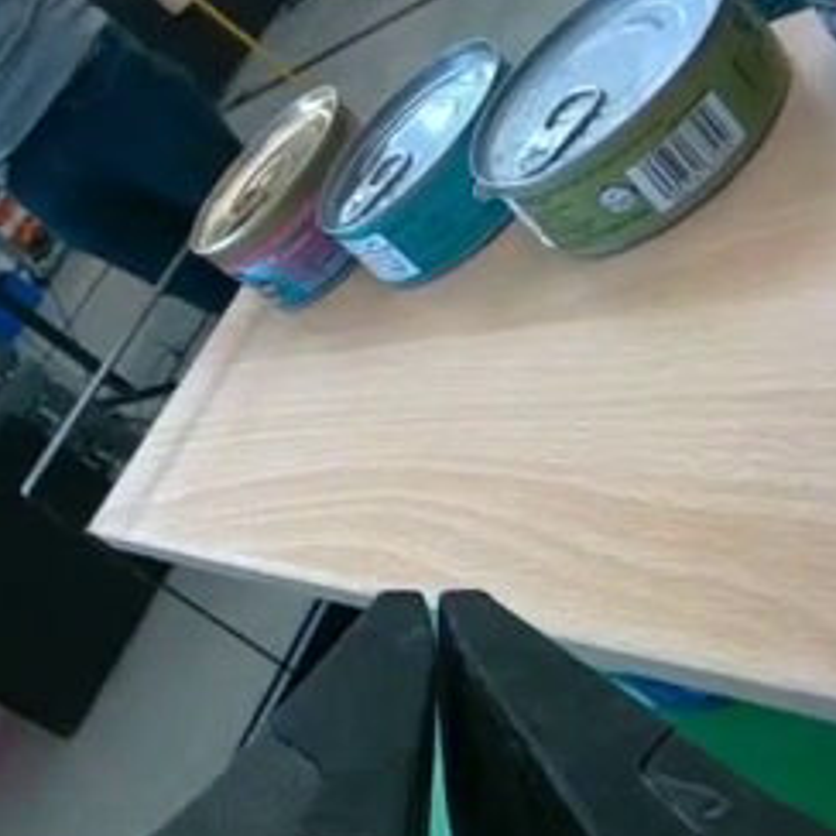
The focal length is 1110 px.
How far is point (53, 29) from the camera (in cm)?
171.5
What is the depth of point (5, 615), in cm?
266.9
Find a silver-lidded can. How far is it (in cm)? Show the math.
Position in the image: (632, 118)
Endpoints: (524, 221), (742, 3)
Size in pixels = sqrt((742 - 524)^2 + (221 - 3)^2) = 308 px
True size ≈ 7.6 cm
Depth = focal length * true size / size in pixels = 1110 * 7.6 / 308 = 27.4 cm
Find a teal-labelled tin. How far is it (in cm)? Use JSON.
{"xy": [409, 220], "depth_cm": 36.2}
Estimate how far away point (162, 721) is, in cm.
243.0
